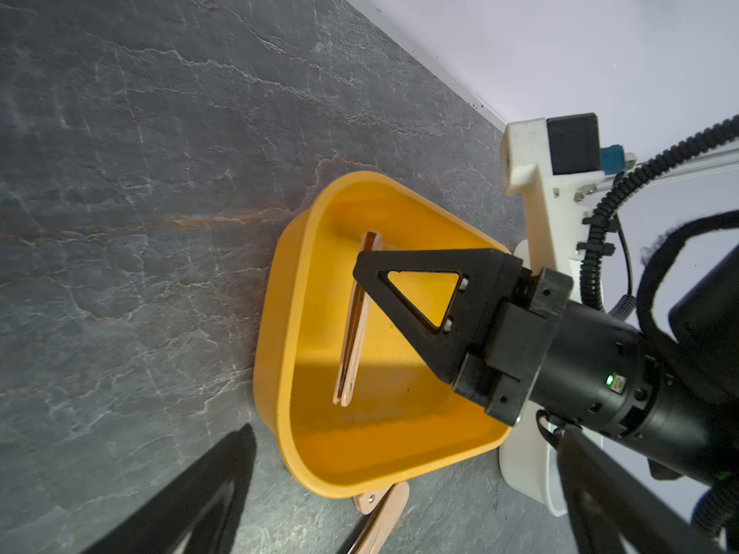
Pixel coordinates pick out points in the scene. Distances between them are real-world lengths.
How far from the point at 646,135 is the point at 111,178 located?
70.9cm

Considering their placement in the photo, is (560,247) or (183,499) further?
(560,247)

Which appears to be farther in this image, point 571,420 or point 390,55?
point 390,55

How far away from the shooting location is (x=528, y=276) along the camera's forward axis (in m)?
0.137

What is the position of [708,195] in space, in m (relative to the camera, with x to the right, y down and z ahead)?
(0.633, -0.142, 0.524)

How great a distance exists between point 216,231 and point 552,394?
190 mm

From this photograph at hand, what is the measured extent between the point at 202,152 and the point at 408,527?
319mm

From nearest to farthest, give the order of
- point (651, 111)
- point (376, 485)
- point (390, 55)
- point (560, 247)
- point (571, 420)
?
point (571, 420) < point (560, 247) < point (376, 485) < point (390, 55) < point (651, 111)

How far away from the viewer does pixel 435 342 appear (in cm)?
14.0

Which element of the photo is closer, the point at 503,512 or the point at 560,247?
the point at 560,247

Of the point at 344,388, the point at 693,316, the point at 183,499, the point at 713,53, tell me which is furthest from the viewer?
the point at 713,53

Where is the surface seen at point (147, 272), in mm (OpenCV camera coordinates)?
(-112, -3, 169)

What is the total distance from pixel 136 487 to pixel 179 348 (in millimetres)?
62

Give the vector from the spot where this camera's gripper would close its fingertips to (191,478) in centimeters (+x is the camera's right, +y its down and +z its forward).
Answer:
(-5.0, -0.5, -1.8)

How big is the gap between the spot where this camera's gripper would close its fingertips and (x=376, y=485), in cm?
9.6

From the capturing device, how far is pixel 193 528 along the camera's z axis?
76 millimetres

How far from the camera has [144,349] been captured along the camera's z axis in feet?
0.548

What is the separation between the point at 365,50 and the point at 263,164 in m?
0.147

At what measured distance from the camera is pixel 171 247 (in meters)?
0.176

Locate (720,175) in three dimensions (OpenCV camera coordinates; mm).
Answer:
(646, -176, 514)

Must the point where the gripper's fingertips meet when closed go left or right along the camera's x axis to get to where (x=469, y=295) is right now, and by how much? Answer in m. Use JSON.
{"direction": "right", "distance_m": 0.036}

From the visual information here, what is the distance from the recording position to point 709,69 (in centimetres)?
35.0

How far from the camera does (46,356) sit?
0.479 ft

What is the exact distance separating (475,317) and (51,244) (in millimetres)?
187

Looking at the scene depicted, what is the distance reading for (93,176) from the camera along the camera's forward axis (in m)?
0.158

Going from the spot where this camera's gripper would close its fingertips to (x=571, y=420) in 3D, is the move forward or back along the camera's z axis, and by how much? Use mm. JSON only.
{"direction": "forward", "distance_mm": 32}

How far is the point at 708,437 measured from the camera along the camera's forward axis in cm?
10.4
